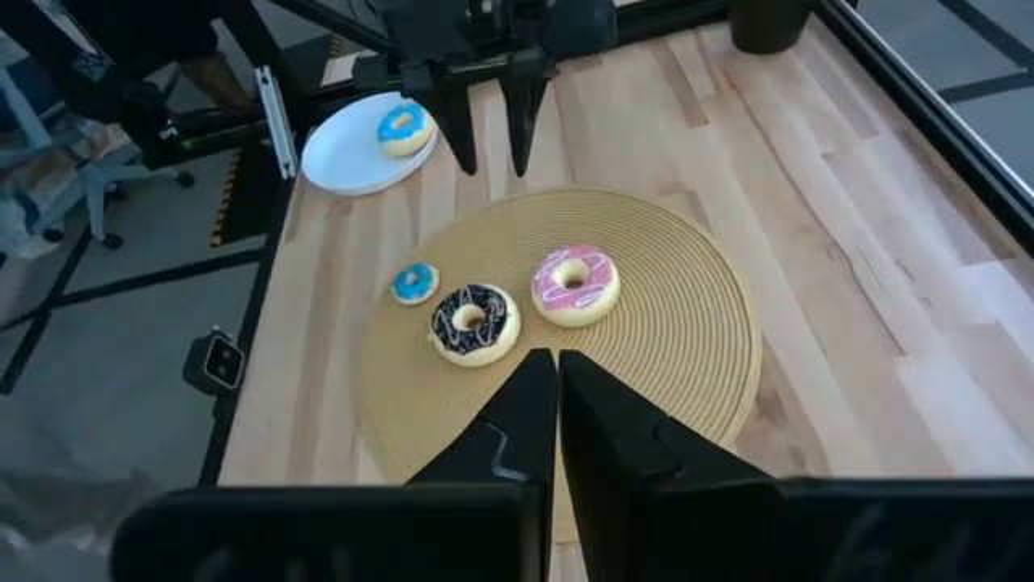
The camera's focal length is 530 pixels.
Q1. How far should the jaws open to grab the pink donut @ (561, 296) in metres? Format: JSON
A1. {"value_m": 0.073}

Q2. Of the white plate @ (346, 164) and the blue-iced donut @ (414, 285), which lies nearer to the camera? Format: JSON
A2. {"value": "blue-iced donut"}

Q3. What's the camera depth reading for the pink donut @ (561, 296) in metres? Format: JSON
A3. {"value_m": 0.472}

